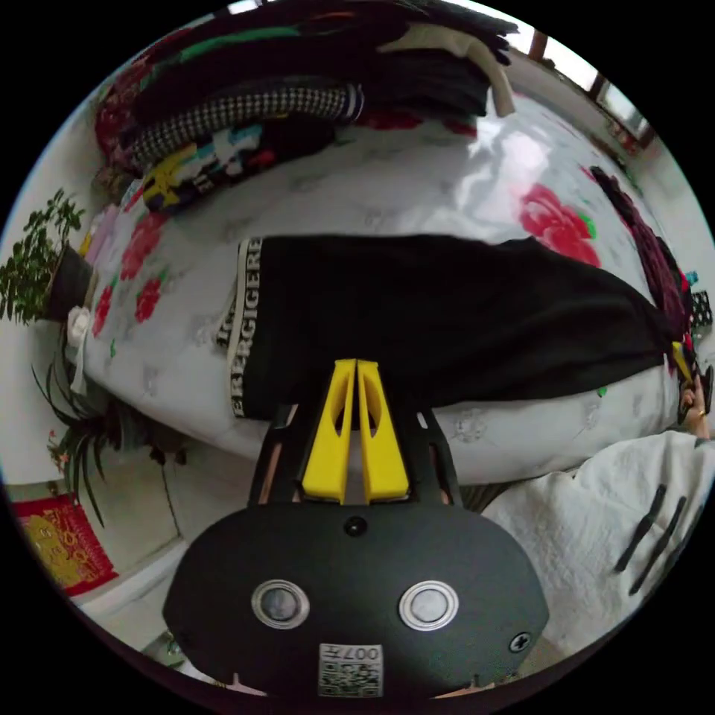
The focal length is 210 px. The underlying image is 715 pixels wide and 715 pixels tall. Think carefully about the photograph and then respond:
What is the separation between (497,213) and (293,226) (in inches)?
11.81

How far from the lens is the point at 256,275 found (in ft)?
0.663

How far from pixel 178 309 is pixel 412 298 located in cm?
33.1

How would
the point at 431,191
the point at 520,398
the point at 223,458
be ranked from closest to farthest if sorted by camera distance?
the point at 520,398 < the point at 431,191 < the point at 223,458

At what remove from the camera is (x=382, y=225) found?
0.234 meters

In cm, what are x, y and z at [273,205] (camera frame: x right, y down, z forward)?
(-12.9, -23.6, 24.9)

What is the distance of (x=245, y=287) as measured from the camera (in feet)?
0.660

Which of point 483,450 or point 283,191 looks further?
point 283,191

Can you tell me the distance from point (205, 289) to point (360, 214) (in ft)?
0.779

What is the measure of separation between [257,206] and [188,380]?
279mm

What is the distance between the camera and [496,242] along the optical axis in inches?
8.72

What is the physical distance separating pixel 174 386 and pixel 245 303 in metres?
0.171

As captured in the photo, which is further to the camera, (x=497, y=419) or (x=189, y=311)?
(x=189, y=311)

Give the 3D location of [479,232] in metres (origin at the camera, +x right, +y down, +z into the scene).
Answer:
(0.163, -0.177, 0.225)

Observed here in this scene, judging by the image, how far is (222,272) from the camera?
242mm

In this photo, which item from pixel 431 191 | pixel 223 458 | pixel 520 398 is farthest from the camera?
pixel 223 458

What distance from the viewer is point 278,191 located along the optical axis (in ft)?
0.829

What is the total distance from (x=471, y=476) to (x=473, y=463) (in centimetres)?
1.7

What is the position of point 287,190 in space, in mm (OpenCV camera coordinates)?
(-113, -269, 251)

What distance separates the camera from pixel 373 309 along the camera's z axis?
203 mm

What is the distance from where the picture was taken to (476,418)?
0.198m

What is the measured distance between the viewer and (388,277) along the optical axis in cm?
20.4
